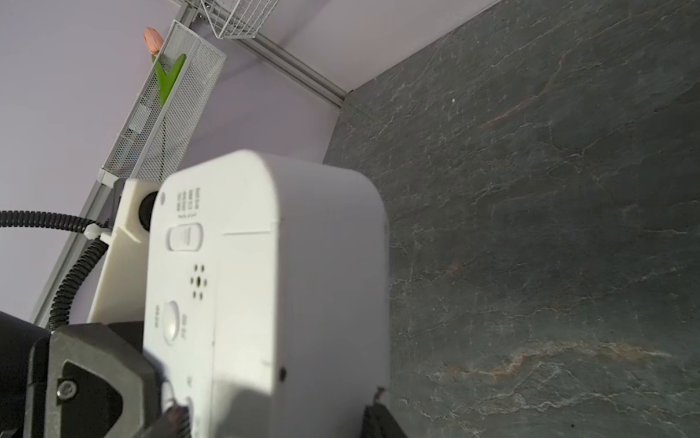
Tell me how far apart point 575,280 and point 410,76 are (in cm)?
42.6

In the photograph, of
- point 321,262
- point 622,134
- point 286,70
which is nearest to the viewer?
point 321,262

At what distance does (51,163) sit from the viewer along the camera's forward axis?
0.589m

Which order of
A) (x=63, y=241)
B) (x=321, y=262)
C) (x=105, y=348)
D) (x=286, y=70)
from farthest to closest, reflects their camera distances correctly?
(x=286, y=70), (x=63, y=241), (x=105, y=348), (x=321, y=262)

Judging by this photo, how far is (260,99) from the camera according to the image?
2.664 ft

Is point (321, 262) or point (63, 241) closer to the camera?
point (321, 262)

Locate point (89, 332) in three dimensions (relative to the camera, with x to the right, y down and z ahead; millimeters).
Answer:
(-95, 39, 127)

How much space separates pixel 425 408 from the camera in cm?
41.0

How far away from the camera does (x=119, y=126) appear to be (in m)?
0.653

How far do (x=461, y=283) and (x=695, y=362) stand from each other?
17.9cm

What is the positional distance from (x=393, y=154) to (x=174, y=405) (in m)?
0.569

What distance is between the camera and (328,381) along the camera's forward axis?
0.076 m

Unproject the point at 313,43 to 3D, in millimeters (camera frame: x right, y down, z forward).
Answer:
(-78, -330, 779)

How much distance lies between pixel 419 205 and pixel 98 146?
0.561 m

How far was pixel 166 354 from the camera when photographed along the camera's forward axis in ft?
0.324

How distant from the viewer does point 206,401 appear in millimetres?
83

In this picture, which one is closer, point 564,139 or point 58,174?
point 564,139

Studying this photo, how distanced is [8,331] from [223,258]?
0.634ft

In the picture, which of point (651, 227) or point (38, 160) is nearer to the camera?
point (651, 227)

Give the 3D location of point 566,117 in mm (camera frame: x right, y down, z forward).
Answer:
(200, -91, 421)

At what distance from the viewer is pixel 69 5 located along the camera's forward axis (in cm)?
62.7

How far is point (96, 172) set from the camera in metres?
0.624

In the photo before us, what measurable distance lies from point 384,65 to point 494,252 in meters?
0.472
